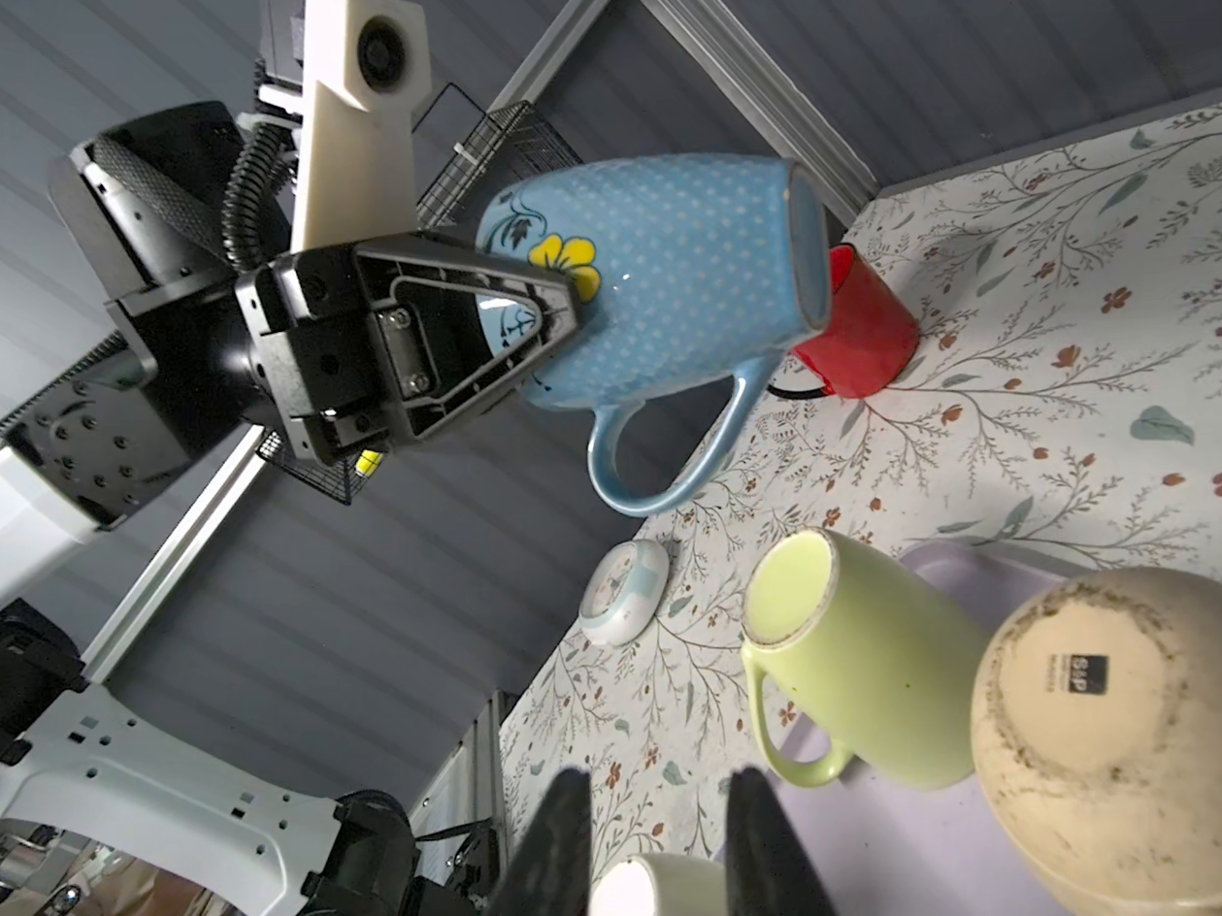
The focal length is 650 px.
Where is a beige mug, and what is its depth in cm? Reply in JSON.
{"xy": [1194, 768], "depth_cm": 15.3}
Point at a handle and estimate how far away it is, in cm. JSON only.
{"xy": [754, 373], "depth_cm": 21.5}
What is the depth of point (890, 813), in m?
0.303
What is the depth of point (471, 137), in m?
0.688
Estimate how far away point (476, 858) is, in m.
0.580
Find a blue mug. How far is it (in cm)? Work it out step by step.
Location: (689, 243)
Opposite edges: (554, 358), (828, 271)
Apparent size = sqrt((828 - 554)^2 + (358 - 271)^2) = 287 px
True size ≈ 9.1 cm
Depth = focal length * true size / apparent size = 650 * 9.1 / 287 = 20.6 cm
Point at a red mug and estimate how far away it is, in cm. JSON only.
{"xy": [864, 348], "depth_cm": 49.3}
